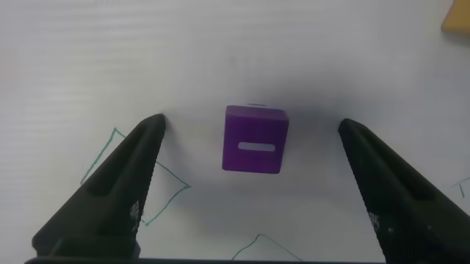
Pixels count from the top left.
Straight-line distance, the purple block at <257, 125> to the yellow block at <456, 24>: 9.5cm.
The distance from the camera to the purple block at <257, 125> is 10.9cm.
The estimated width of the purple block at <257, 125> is 2.9cm.
